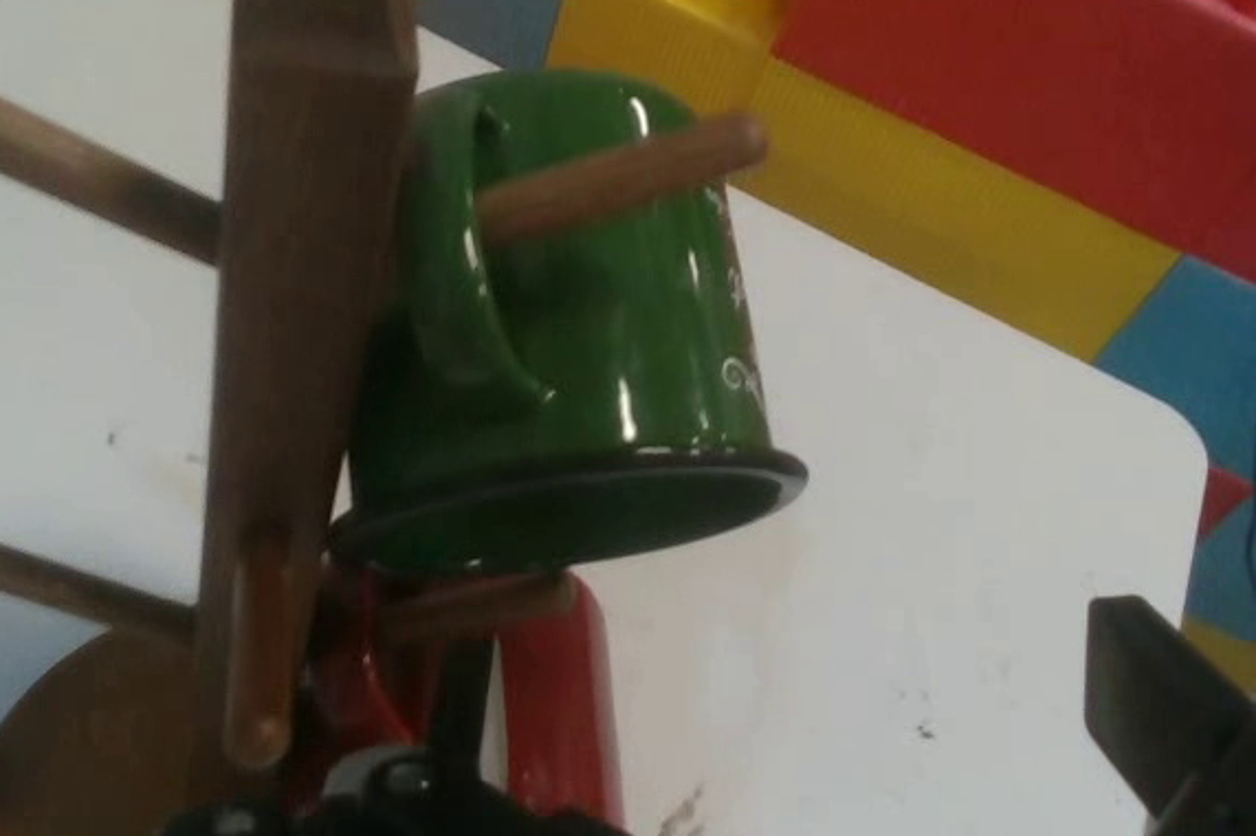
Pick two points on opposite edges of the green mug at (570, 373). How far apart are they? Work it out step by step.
True size ≈ 10.0 cm
Opposite edges: (570, 71), (570, 564)
Size in pixels = 564 − 71 = 493 px
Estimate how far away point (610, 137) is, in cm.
23.5
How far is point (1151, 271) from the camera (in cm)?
89.2
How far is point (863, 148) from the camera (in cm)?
91.5
